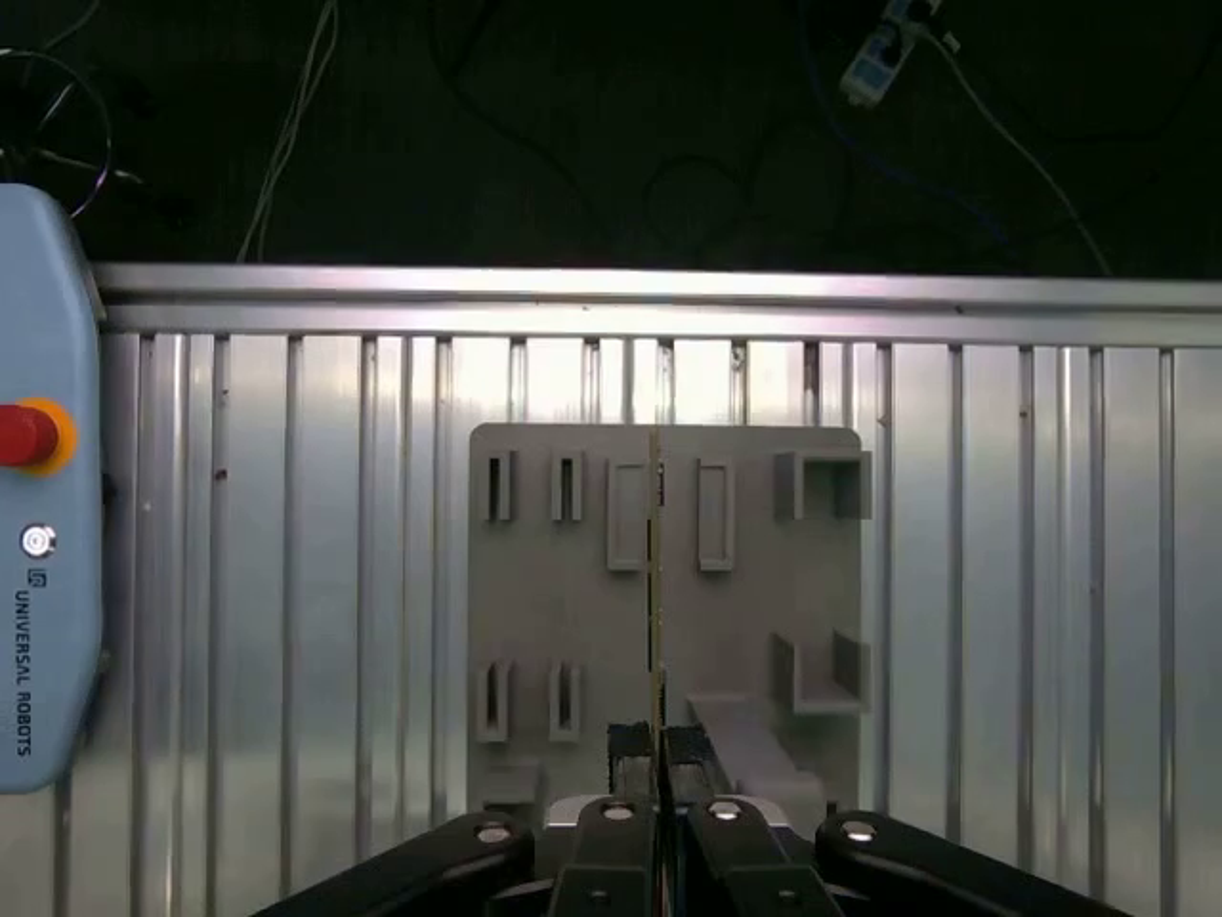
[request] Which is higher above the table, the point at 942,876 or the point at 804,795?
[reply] It's the point at 942,876.
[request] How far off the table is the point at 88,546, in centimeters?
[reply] Its height is 3.8 cm.
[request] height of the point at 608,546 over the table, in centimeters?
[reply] Its height is 1.8 cm.
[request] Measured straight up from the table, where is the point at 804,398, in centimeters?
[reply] Its height is 0.0 cm.
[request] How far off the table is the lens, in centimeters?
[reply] It's 40.7 cm up.
